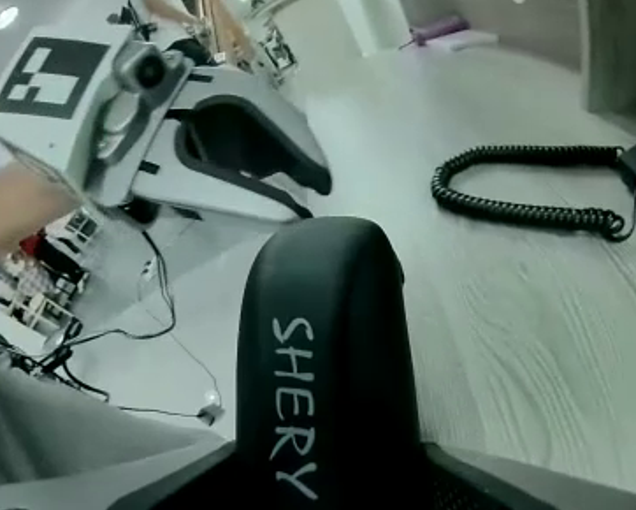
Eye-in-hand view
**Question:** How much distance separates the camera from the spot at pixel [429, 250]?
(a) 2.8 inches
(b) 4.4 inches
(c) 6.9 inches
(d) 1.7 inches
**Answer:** (c) 6.9 inches

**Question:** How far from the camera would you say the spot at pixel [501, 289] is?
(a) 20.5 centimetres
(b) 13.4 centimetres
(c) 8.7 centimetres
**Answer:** (b) 13.4 centimetres

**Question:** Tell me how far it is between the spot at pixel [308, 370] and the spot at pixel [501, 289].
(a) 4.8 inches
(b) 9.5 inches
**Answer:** (a) 4.8 inches

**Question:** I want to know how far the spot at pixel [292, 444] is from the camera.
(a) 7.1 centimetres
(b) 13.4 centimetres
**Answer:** (a) 7.1 centimetres

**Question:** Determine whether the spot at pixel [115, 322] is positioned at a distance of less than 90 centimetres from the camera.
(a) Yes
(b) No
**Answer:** (b) No

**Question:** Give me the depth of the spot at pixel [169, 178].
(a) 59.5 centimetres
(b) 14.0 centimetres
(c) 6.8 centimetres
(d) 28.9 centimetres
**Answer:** (b) 14.0 centimetres

